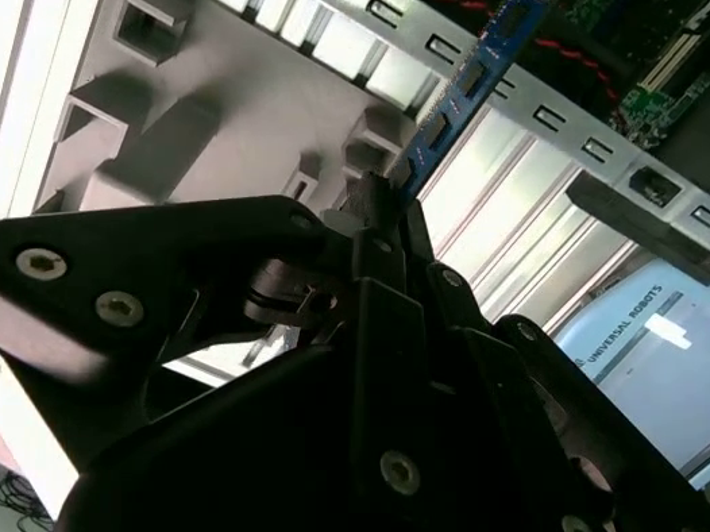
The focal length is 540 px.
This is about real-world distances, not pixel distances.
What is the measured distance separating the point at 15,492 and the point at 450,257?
6.124 ft

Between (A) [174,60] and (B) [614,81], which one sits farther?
(A) [174,60]

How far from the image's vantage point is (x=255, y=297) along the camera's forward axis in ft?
0.355

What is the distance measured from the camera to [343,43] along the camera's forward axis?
0.327 meters

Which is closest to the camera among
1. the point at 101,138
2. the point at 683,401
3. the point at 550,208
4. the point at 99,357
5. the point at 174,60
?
the point at 99,357

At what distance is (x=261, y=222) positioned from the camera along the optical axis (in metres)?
0.104

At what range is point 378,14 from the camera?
0.164m

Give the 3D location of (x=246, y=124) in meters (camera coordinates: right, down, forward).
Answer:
(-0.072, -0.093, 0.349)

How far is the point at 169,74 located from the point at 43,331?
306mm

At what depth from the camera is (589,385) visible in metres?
0.113

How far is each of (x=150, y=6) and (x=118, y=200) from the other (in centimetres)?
12.1

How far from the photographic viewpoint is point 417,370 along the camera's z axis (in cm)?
8.3

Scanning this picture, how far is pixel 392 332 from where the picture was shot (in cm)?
8.8

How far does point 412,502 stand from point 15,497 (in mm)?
2095

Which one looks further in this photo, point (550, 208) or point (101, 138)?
point (550, 208)

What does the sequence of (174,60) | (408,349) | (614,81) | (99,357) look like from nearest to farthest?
1. (99,357)
2. (408,349)
3. (614,81)
4. (174,60)

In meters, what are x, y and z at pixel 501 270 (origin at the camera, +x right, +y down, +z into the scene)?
(0.113, 0.004, 0.417)

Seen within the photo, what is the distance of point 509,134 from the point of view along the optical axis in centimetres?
35.8

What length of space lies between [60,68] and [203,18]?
0.103 metres

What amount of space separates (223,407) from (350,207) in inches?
3.64

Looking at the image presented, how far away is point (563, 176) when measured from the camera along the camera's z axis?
1.231 feet

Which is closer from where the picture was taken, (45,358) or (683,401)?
(45,358)

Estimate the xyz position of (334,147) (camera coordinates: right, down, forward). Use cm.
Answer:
(-1.4, -8.0, 35.8)
